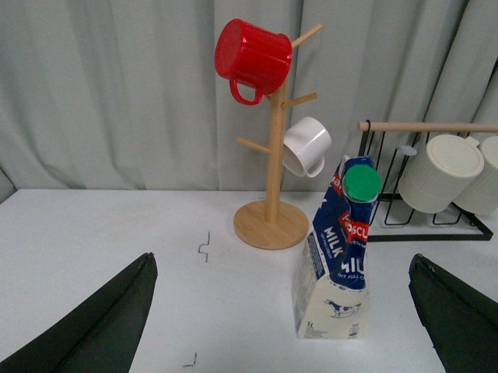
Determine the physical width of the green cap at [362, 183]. around 1.2 inches
